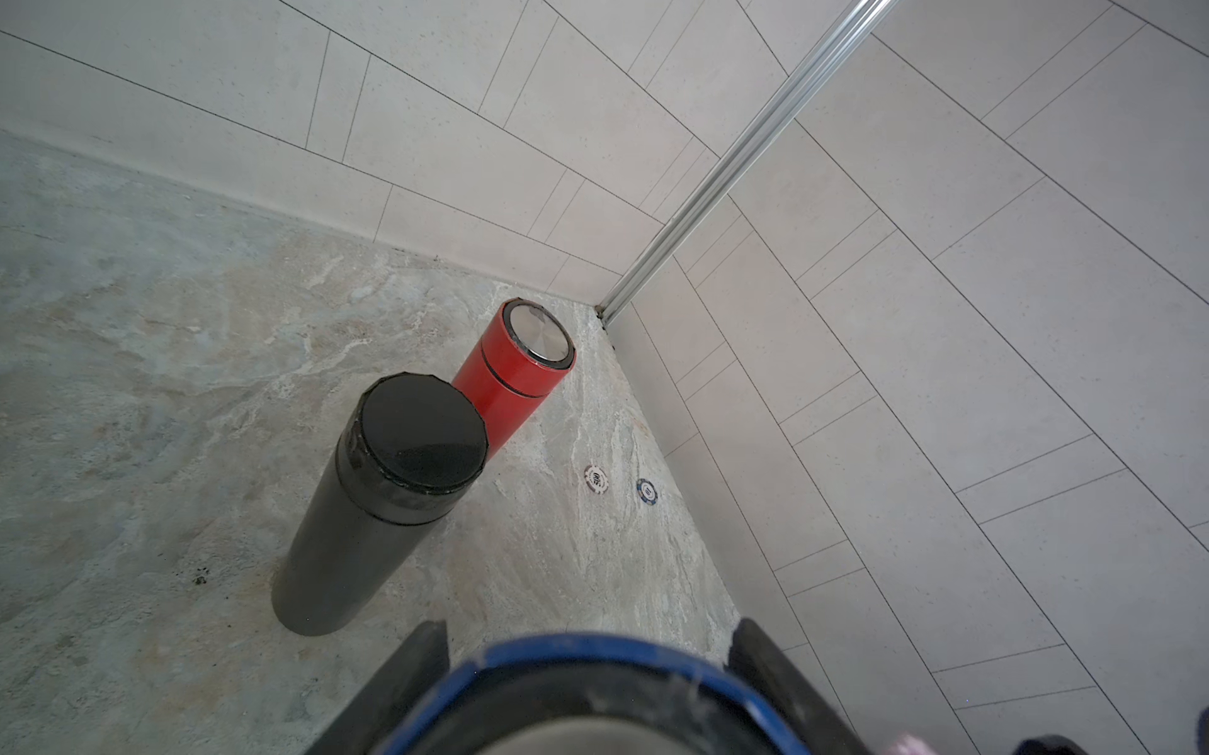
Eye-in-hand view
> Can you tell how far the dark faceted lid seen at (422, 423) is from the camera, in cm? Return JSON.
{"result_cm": 19.7}
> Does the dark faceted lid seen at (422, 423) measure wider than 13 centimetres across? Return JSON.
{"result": false}
